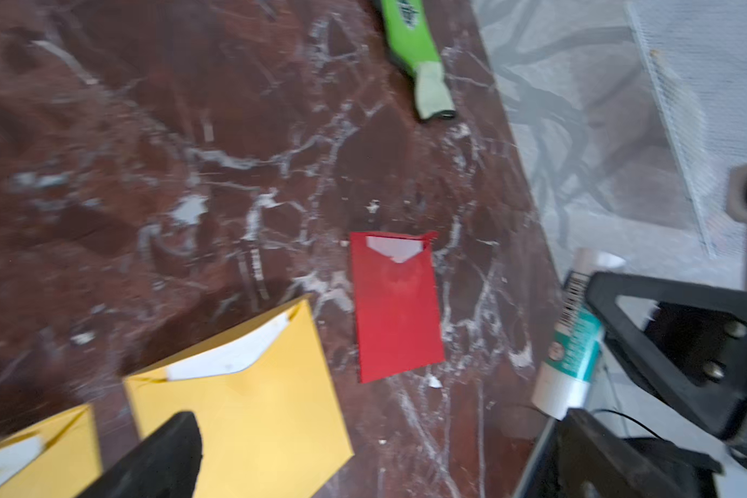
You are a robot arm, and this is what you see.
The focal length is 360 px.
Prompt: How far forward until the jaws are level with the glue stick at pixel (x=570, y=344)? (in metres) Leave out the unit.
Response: 0.084

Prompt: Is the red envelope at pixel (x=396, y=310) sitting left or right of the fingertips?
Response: right

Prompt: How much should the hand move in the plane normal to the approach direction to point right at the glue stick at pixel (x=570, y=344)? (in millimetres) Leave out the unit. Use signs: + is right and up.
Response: [+103, -55]

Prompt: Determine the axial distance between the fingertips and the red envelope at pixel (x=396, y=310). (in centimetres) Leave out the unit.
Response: 18.8

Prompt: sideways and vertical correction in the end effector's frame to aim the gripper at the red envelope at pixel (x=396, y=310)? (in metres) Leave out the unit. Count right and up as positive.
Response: [+0.015, -0.118]

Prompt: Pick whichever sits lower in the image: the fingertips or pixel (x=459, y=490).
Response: pixel (x=459, y=490)

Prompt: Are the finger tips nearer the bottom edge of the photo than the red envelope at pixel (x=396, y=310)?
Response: yes

